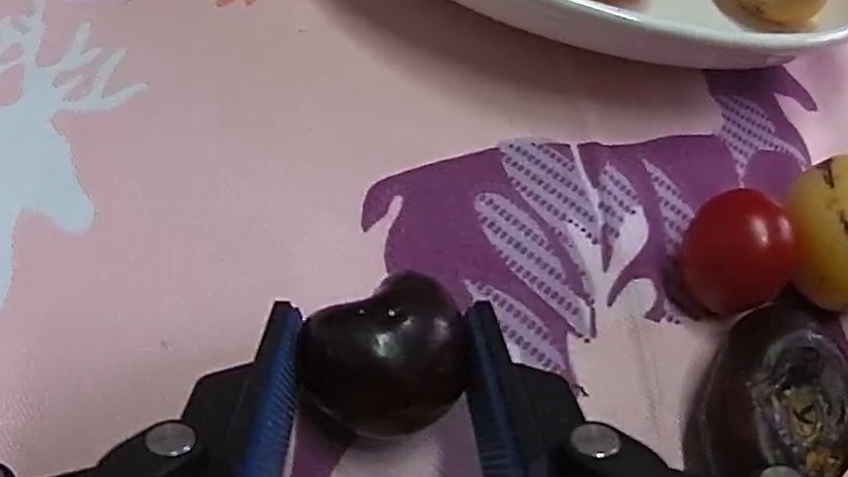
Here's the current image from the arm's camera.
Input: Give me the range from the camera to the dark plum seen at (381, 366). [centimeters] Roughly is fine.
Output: It's about 11 cm away.
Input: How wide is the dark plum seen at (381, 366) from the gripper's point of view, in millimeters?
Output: Looks like 33 mm.
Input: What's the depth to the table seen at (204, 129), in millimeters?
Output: 172 mm or so.
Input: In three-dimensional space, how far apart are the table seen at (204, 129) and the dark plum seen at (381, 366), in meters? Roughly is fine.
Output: approx 0.09 m
